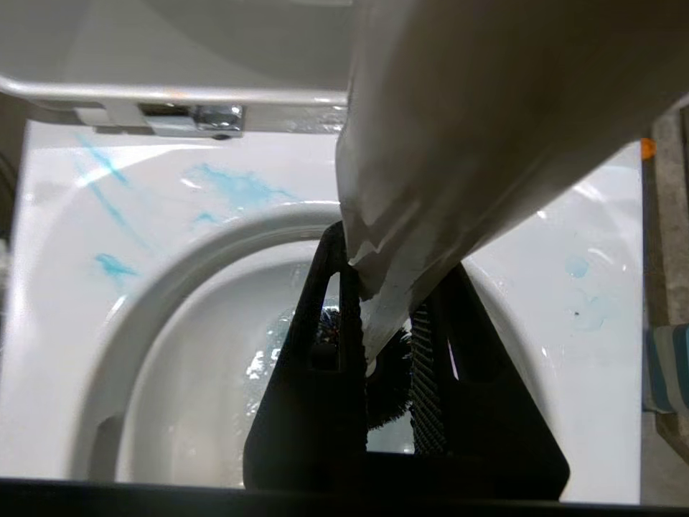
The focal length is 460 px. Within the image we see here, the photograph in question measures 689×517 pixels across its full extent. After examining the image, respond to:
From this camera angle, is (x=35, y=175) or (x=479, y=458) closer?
(x=479, y=458)

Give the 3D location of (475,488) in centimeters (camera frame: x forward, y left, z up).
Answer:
(6.4, -1.8, -3.2)

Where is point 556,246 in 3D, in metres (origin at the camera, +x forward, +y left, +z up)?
(0.286, -0.131, 0.007)

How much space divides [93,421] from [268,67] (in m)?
0.233

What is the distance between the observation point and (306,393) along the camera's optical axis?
0.257ft

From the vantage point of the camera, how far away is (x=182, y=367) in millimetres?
356

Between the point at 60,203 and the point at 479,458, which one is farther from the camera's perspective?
the point at 60,203

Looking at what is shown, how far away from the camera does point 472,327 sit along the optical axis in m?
0.090

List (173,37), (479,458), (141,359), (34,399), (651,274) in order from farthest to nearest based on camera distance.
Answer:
(651,274)
(141,359)
(34,399)
(173,37)
(479,458)

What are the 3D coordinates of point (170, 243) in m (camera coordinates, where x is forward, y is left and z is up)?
(0.283, 0.107, 0.010)

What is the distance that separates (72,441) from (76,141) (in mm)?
185

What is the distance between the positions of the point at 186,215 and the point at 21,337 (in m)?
0.122

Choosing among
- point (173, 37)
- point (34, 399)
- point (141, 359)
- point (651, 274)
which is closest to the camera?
point (173, 37)

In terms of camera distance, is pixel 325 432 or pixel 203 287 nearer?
pixel 325 432

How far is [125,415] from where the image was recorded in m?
0.316

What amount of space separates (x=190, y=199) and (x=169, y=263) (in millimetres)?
42

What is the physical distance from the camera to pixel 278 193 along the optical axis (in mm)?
289

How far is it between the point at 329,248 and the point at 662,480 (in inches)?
29.50

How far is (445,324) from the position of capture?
92 millimetres

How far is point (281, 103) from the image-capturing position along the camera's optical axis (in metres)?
0.263

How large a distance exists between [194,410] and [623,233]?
1.103 feet

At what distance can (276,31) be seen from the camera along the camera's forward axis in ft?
0.699

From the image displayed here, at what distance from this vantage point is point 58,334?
272 mm
